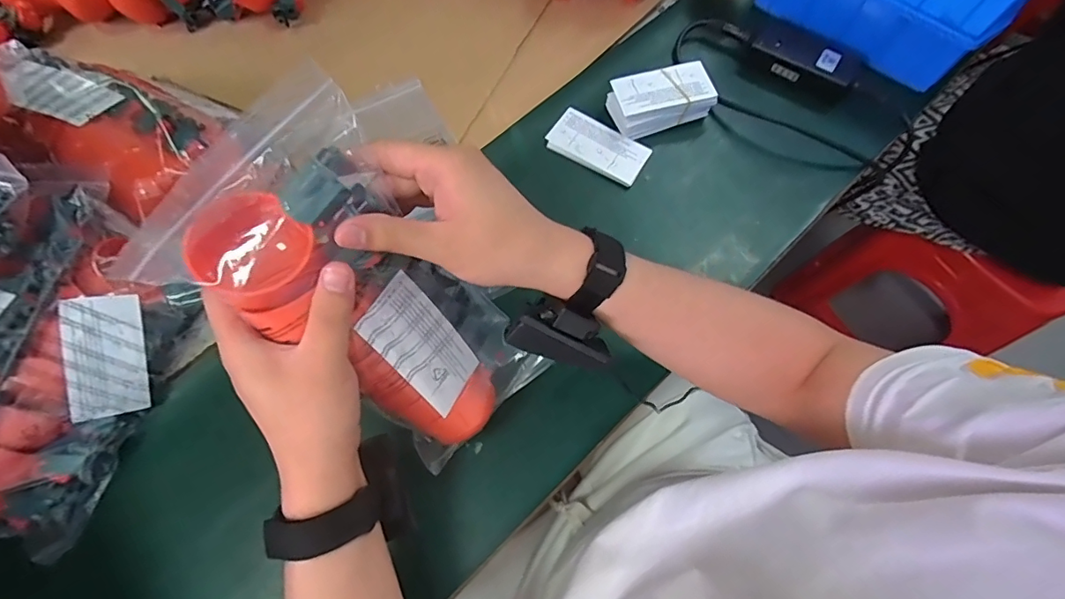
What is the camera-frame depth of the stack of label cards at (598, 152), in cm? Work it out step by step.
Edges: (554, 125), (641, 170)
Actual span across the view ≈ 10.7 cm
Span in pixels = √((641 - 554)² + (170 - 125)²) = 98 px
Focal length ≈ 500 px
Distance from the camera = focal length × actual span / span in pixels = 500 × 10.7 / 98 = 54.6 cm
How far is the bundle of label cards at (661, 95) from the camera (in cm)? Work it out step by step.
Edges: (609, 113), (712, 83)
Actual span across the view ≈ 11.8 cm
Span in pixels = √((712 - 609)² + (113 - 83)²) = 107 px
Distance from the camera = focal length × actual span / span in pixels = 500 × 11.8 / 107 = 55.1 cm
